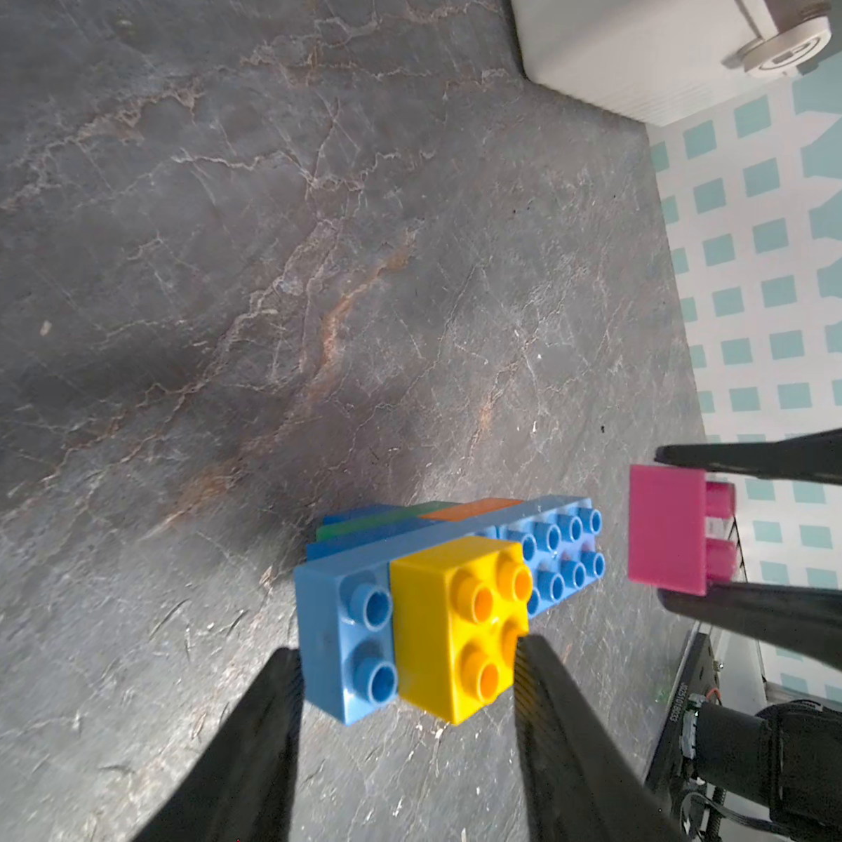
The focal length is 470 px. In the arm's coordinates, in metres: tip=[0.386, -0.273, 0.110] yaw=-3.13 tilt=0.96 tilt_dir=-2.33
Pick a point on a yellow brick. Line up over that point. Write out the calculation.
Yellow brick: pixel (452, 626)
Spot straight below the gripper: (352, 655)
Gap right in the image ≈ 0.015 m
Gap up in the image ≈ 0.007 m
Image right, in the arm's axes = (cos(yaw), sin(yaw)) = (cos(-3.13), sin(-3.13)) = (-1.000, -0.012)
Image up, in the arm's axes = (-sin(yaw), cos(yaw)) = (0.012, -1.000)
Move = gap right * image right + gap up * image up = 0.015 * (-1.000, -0.012) + 0.007 * (0.012, -1.000) = (-0.015, -0.007) m
Target = tip + move = (0.386, -0.273) + (-0.015, -0.007) = (0.371, -0.280) m
Length of the move = sqrt((-0.015)^2 + (-0.007)^2) = 0.017 m
Lined up before the move (within 0.02 m)? 0.017 < 0.02, so yes
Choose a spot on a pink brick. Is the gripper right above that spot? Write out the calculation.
Pink brick: pixel (667, 535)
Spot straight below the gripper: (352, 655)
Gap right in the image ≈ 0.076 m
Gap up in the image ≈ 0.022 m
Image right, in the arm's axes = (cos(yaw), sin(yaw)) = (cos(-3.13), sin(-3.13)) = (-1.000, -0.012)
Image up, in the arm's axes = (-sin(yaw), cos(yaw)) = (0.012, -1.000)
Move = gap right * image right + gap up * image up = 0.076 * (-1.000, -0.012) + 0.022 * (0.012, -1.000) = (-0.076, -0.023) m
Target = tip + move = (0.386, -0.273) + (-0.076, -0.023) = (0.310, -0.296) m
Length of the move = sqrt((-0.076)^2 + (-0.023)^2) = 0.079 m
Lined up (within 0.02 m)? 0.079 >= 0.02, so no
